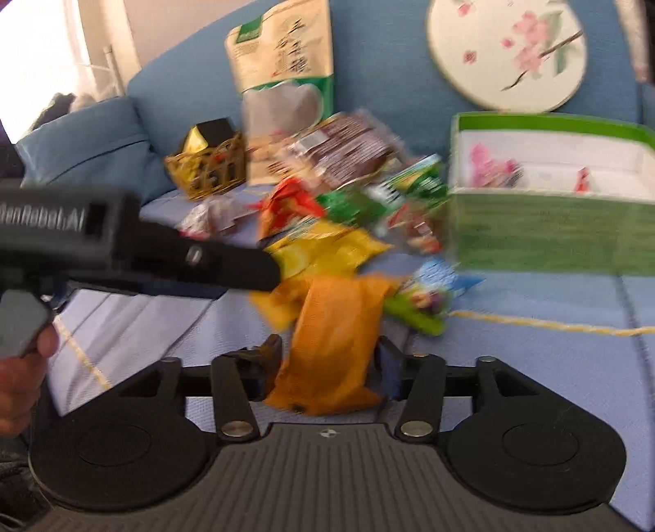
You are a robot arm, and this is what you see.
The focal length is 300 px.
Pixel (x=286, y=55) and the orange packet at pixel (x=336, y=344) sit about 39.5 cm from each other.
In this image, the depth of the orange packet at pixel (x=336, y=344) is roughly 13.2 cm.
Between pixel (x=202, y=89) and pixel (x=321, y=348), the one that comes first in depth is pixel (x=321, y=348).
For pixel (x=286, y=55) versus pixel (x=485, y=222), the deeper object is pixel (x=286, y=55).
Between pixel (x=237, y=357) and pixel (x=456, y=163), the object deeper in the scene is pixel (x=456, y=163).
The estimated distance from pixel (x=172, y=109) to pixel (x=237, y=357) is 66.4 cm.
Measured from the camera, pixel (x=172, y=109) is 54.0 cm away.
